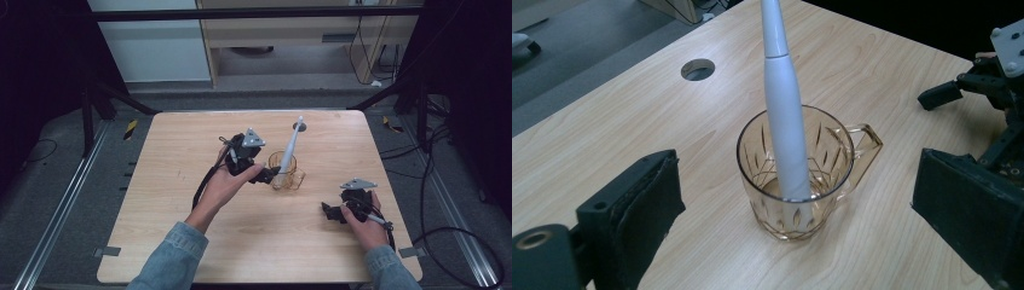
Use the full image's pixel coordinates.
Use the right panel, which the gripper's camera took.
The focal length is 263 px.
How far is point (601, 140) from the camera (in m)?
0.31
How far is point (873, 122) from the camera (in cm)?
30.9
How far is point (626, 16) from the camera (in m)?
1.64
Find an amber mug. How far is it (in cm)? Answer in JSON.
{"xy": [826, 165], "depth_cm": 22.5}
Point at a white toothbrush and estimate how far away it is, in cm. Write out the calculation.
Location: (785, 121)
Edges: (765, 102), (800, 98)
Size in the image = √((800 − 765)² + (102 − 98)²) = 35 px
Physical size ≈ 2.2 cm
Depth = focal length × physical size / size in the image = 263 × 2.2 / 35 = 16.5 cm
